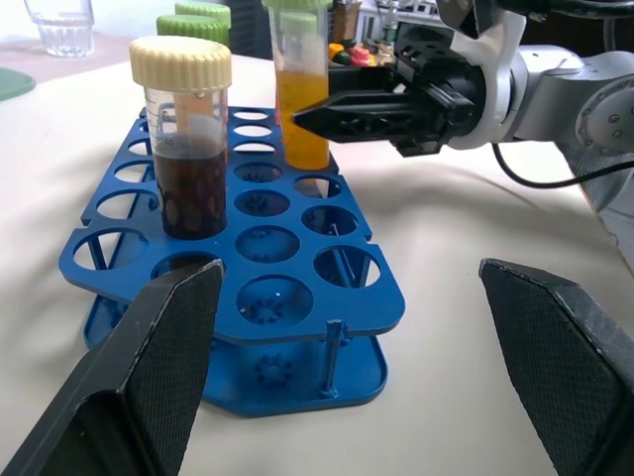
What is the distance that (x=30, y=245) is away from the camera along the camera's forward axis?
0.739 feet

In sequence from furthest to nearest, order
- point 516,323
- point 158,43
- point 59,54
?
point 59,54, point 158,43, point 516,323

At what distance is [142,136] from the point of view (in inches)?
10.16

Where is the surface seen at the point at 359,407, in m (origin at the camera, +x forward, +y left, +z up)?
(0.162, -0.017, -0.070)

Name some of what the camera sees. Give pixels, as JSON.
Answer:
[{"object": "rack", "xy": [298, 317]}]

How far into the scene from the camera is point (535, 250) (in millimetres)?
270

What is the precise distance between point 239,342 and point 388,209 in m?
0.19

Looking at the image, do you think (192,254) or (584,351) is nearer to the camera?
(584,351)

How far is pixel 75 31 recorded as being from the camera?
0.58 m

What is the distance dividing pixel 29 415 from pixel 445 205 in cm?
28.3

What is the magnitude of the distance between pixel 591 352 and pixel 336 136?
0.18 m

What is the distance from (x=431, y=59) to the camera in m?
0.22

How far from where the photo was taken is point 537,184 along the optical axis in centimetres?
35.1

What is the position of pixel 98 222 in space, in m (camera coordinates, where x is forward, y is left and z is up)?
(0.175, 0.099, 0.008)

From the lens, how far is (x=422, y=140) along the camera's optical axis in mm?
232

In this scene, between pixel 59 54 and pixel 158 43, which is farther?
pixel 59 54

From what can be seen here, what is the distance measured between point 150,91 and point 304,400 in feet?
0.44

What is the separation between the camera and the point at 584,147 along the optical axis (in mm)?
269
